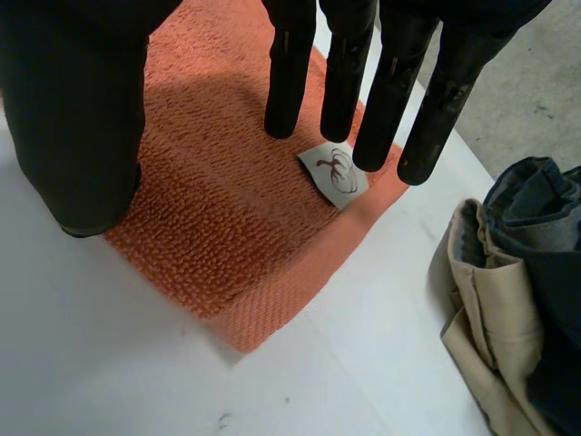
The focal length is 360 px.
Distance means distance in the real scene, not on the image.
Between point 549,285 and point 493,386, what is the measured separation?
5.9 cm

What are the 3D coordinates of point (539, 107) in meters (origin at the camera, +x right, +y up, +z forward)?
(0.368, 0.157, 0.516)

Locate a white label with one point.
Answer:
(335,172)

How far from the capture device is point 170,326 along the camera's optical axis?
0.103 metres

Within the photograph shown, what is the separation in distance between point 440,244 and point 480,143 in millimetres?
389

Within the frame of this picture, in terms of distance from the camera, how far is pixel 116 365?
89 millimetres

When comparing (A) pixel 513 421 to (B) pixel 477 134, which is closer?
(A) pixel 513 421

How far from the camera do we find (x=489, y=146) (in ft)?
1.855

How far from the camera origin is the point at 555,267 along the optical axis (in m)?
0.169

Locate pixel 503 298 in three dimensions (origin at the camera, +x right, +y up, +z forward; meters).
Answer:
(0.108, -0.042, 0.178)

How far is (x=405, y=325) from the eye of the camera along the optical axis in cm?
18.1

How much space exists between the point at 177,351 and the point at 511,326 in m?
0.163

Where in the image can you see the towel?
(226, 227)

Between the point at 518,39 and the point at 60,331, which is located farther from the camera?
the point at 518,39

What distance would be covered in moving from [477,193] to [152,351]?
435 millimetres

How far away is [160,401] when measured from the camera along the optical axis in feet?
0.297

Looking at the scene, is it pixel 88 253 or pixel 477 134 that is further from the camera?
pixel 477 134

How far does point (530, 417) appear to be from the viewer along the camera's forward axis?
173 mm

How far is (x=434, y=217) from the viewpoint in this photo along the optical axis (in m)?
0.288
